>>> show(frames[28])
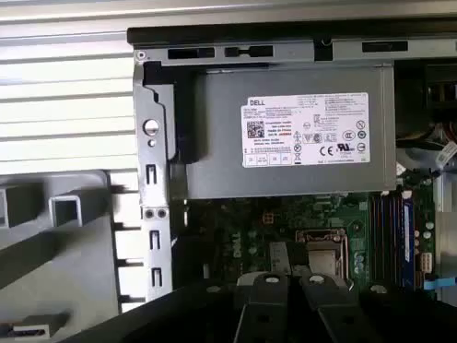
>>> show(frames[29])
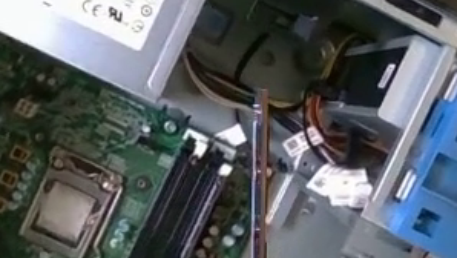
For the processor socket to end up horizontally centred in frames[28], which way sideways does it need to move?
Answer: left
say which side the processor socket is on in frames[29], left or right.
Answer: left
